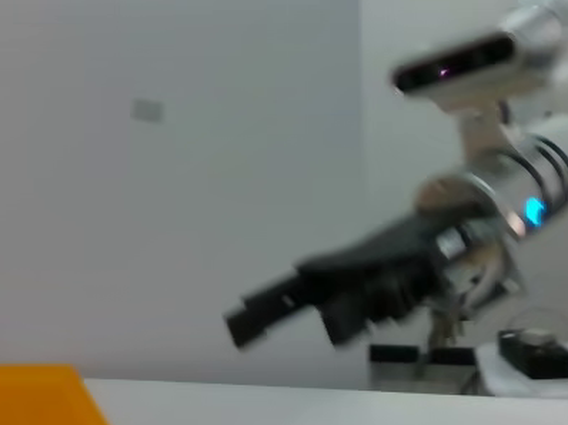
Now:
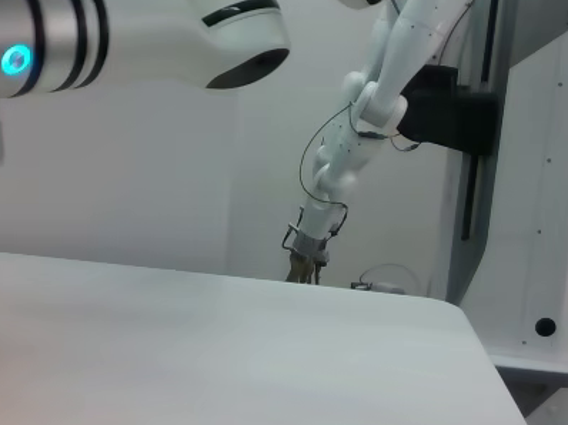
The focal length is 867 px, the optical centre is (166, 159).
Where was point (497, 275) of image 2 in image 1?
out of view
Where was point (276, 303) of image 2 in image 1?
out of view
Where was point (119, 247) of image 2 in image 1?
[260, 366]
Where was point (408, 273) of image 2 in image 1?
[558, 316]
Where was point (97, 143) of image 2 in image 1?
[229, 265]
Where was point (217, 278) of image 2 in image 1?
[363, 398]
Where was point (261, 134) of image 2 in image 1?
[384, 183]
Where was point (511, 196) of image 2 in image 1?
out of view
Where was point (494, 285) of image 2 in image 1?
out of view
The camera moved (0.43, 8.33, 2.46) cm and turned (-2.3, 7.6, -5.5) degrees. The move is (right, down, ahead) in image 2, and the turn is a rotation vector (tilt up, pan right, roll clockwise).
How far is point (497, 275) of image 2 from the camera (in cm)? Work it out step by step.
In image 1: out of view, so can't triangulate
Depth ≈ 193.1 cm
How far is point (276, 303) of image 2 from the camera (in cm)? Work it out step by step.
In image 1: out of view, so can't triangulate
Depth ≈ 70.2 cm
